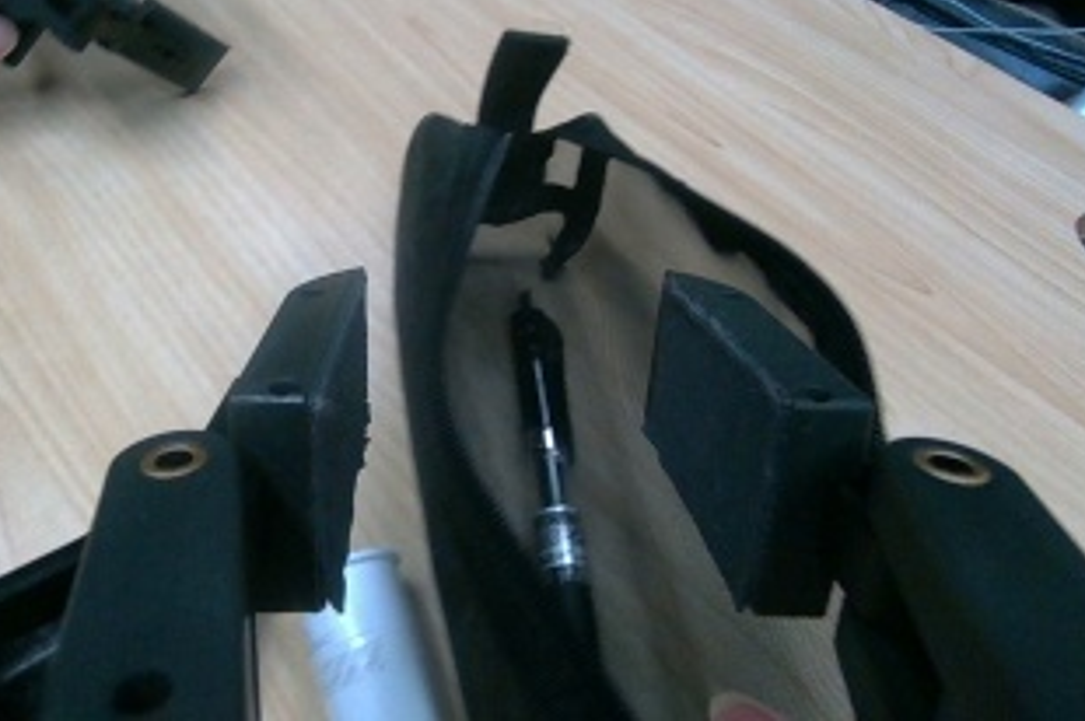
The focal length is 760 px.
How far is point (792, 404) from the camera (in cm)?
7.1
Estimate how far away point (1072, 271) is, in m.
0.296
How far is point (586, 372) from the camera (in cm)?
23.9
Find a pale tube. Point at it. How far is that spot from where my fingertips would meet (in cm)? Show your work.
Where the fingertips would meet: at (496, 344), depth ≈ 11.2 cm
Pale tube: at (379, 645), depth ≈ 15.8 cm
Forward = object depth - fingertip depth = 15.8 - 11.2 = 4.6 cm
Right of the fingertips ≈ -2.1 cm
Down from the fingertips ≈ 6.5 cm
Distance = √(forward² + right² + down²) = √(4.6² + (-2.1)² + 6.5²) = 8.2 cm
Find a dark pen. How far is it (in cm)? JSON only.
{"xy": [544, 442], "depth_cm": 20.8}
